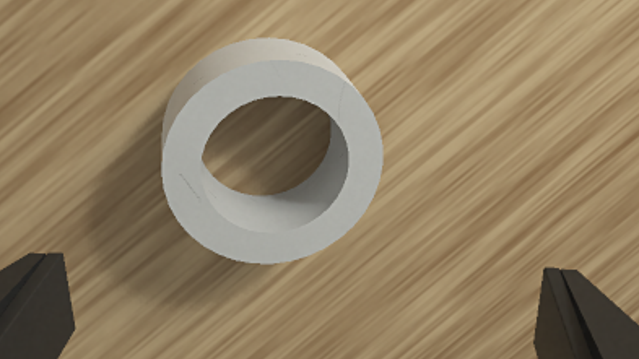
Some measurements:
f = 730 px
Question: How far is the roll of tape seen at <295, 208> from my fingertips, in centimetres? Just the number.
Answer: 6

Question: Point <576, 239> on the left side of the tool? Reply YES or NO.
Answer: NO

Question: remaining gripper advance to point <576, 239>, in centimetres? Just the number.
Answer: 9

